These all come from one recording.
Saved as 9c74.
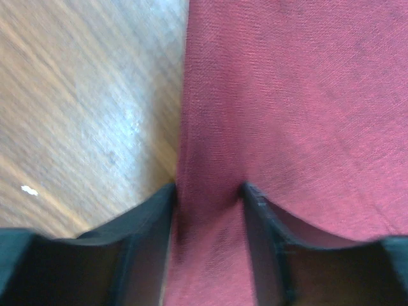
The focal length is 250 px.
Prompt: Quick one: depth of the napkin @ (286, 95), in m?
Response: around 0.129 meters

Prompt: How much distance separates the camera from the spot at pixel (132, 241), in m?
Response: around 0.070 meters

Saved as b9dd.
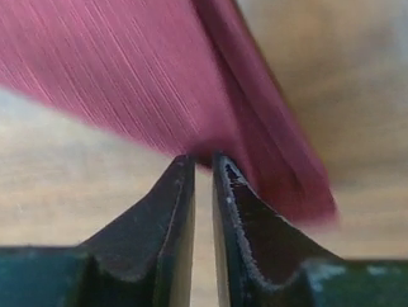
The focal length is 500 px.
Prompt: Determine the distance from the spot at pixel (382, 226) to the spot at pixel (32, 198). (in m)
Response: around 0.128 meters

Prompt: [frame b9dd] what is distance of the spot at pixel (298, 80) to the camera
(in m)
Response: around 0.133 meters

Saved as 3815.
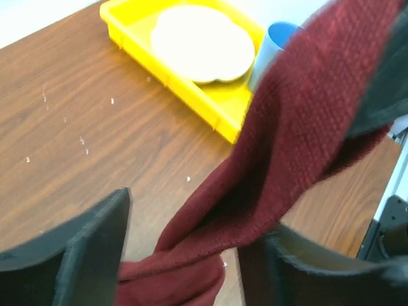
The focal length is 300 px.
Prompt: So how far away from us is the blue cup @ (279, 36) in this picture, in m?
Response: around 0.546 meters

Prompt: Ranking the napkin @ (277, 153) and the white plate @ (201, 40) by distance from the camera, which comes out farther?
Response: the white plate

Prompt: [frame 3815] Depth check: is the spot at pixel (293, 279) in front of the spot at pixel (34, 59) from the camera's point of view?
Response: yes

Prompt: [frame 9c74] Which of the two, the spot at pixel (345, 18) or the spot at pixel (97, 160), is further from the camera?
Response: the spot at pixel (97, 160)

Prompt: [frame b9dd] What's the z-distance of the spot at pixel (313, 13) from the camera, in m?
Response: around 0.119 meters

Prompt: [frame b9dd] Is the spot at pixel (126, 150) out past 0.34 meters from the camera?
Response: no

